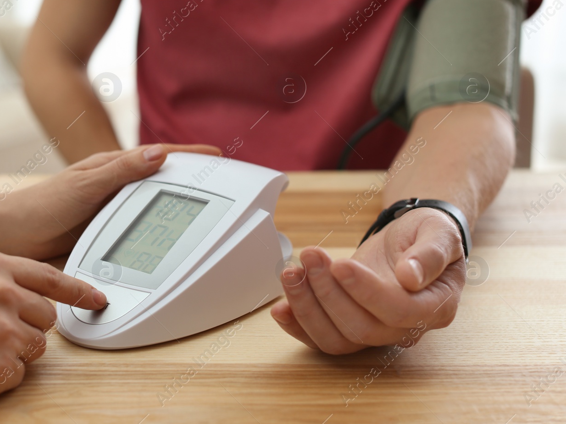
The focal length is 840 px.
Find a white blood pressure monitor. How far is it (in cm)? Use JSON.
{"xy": [178, 254], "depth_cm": 53.8}
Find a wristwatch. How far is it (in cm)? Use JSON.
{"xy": [421, 204], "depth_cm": 57.7}
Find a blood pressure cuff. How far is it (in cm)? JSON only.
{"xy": [456, 48], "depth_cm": 71.8}
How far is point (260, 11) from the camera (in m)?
0.837
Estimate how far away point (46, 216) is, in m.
0.617
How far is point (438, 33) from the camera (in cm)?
73.6
